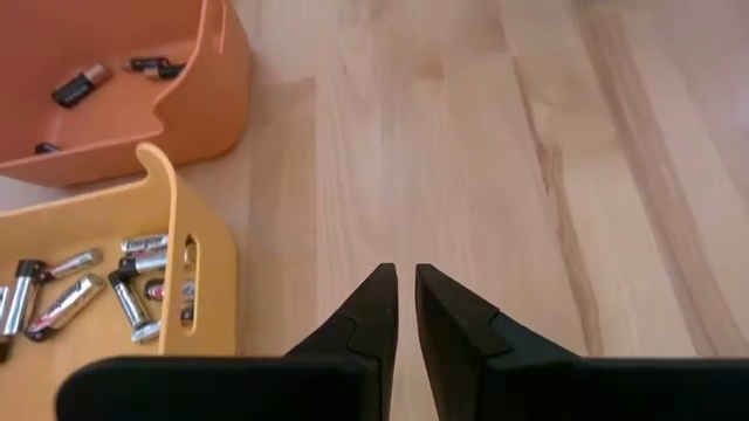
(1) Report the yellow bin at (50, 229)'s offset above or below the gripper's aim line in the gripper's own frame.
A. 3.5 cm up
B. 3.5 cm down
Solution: B
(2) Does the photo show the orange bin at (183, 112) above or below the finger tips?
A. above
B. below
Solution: A
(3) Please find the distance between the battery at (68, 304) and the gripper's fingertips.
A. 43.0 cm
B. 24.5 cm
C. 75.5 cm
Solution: B
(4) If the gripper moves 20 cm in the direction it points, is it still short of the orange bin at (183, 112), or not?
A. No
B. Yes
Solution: A
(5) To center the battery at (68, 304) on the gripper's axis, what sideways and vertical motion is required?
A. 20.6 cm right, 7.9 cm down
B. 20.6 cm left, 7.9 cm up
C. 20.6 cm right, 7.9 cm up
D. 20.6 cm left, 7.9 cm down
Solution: D
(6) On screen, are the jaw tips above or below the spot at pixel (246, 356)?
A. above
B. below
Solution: A
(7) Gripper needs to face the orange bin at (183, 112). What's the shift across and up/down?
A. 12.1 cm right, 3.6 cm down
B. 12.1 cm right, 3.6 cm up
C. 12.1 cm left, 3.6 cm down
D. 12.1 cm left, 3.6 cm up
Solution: D
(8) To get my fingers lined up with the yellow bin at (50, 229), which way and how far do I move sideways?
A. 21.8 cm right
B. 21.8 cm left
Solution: B
